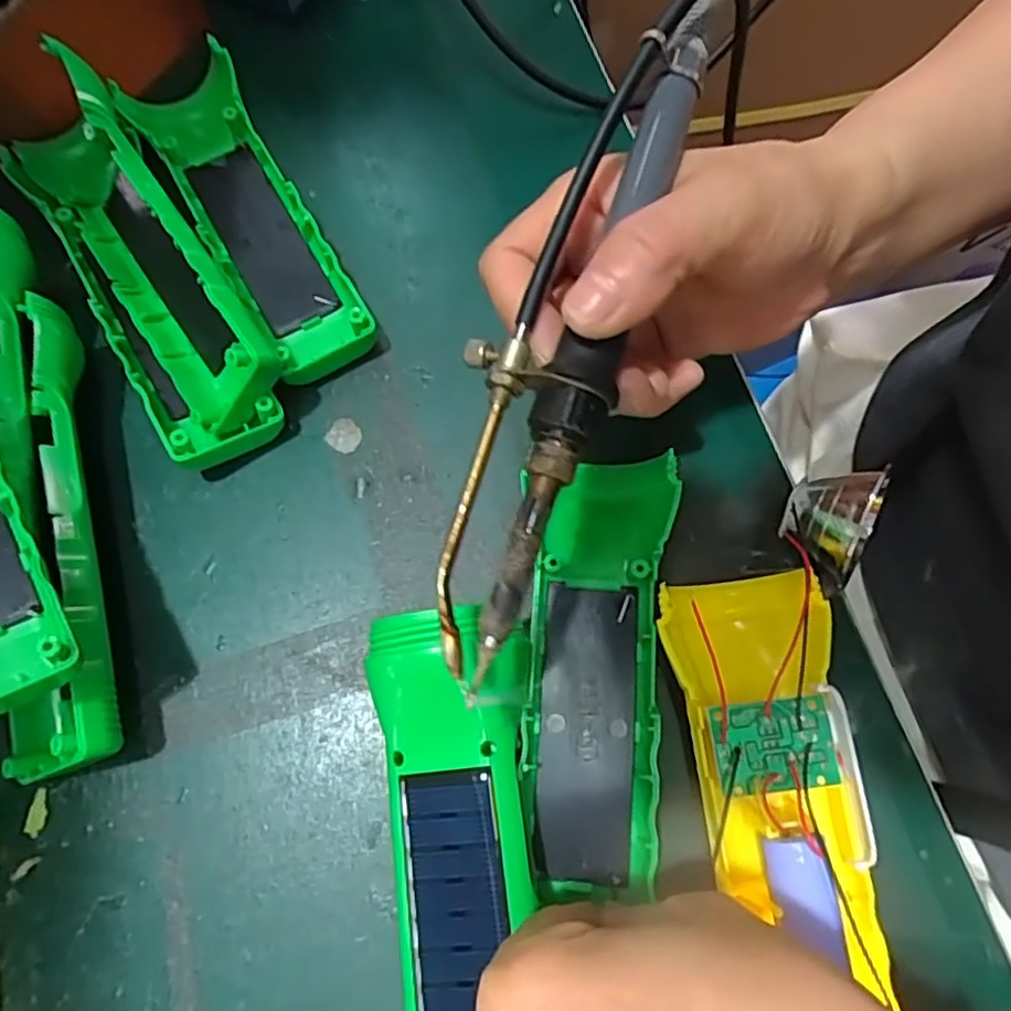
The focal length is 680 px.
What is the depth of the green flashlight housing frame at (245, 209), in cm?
28.6
